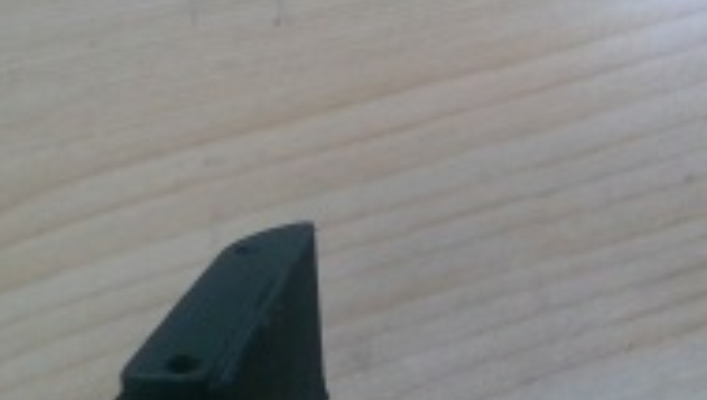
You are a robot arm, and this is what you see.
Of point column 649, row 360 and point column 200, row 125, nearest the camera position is point column 649, row 360.
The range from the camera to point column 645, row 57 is 17.7 centimeters.
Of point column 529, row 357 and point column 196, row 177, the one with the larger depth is point column 196, row 177.
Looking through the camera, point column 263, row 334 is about 8.1 centimeters away.
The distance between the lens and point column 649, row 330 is 13.7 centimeters.
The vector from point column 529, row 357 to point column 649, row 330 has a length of 2.2 centimeters.
